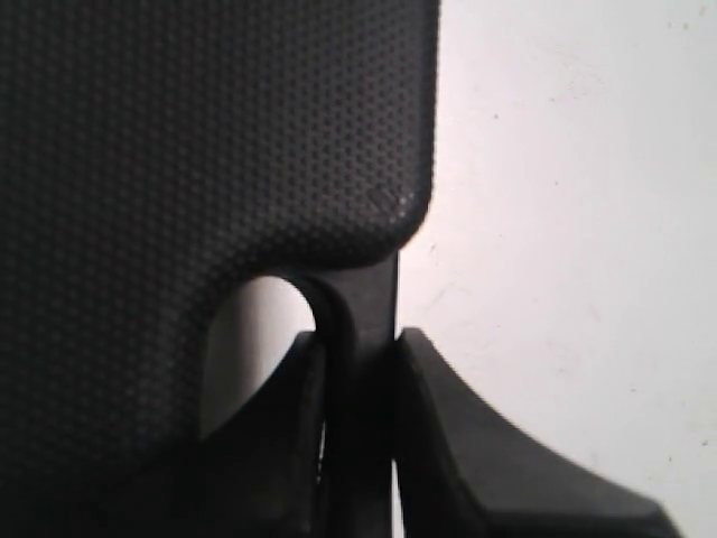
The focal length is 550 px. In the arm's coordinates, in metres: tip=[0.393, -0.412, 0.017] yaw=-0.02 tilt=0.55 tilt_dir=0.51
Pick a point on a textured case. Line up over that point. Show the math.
Textured case: pixel (197, 146)
Going straight down, the gripper lands at: (301, 349)
Gap right in the image: about -0.039 m
Gap up in the image: about 0.049 m
Image right, in the arm's axes = (cos(yaw), sin(yaw)) = (cos(-0.02), sin(-0.02)) = (1.000, -0.020)
Image up, in the arm's axes = (-sin(yaw), cos(yaw)) = (0.020, 1.000)
Move = gap right * image right + gap up * image up = -0.039 * (1.000, -0.020) + 0.049 * (0.020, 1.000) = (-0.038, 0.050) m
Goal = tip + move = (0.393, -0.412) + (-0.038, 0.050) = (0.355, -0.362) m
Length of the move = sqrt((-0.038)^2 + 0.050^2) = 0.063 m
Lined up already (within 0.02 m)? 0.063 >= 0.02, so no
